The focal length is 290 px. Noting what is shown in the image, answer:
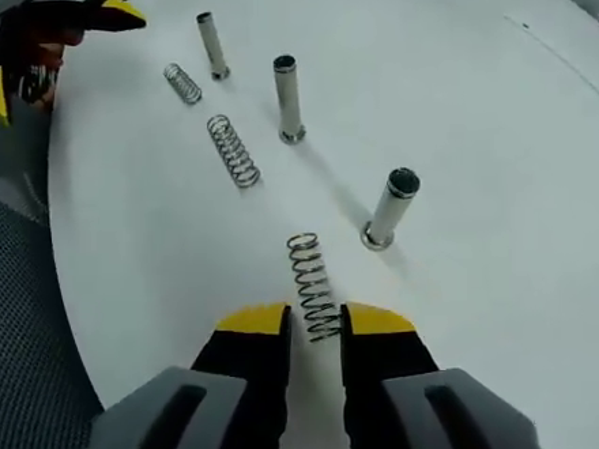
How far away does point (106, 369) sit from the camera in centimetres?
12.3

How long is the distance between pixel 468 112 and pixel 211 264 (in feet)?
0.667

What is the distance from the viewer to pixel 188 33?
24.6 cm

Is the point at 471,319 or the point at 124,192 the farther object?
the point at 124,192

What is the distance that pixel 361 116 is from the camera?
17.9cm

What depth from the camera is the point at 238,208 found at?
158mm

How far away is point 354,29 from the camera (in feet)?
0.746

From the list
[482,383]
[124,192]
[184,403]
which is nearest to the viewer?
[184,403]

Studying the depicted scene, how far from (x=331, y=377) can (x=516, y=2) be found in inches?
24.36

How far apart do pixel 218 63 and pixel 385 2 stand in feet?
0.735

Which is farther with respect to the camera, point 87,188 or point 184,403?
point 87,188

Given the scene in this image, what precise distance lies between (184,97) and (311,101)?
0.100 metres

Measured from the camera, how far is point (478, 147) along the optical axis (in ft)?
0.538

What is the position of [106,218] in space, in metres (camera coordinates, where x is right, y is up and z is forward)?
(-0.127, -0.001, 0.161)

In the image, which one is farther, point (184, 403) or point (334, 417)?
point (334, 417)

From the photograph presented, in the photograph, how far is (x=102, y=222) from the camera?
6.29 inches

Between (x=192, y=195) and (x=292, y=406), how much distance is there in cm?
12.7

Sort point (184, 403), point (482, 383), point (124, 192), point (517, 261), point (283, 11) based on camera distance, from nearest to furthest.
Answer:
point (184, 403)
point (482, 383)
point (517, 261)
point (124, 192)
point (283, 11)

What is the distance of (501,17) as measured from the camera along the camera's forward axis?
0.829ft

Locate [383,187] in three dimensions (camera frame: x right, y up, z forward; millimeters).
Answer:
(47, 20, 157)

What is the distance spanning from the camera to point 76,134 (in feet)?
0.652

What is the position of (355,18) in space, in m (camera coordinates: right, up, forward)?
(0.058, 0.209, 0.237)

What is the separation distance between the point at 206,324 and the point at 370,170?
123 mm
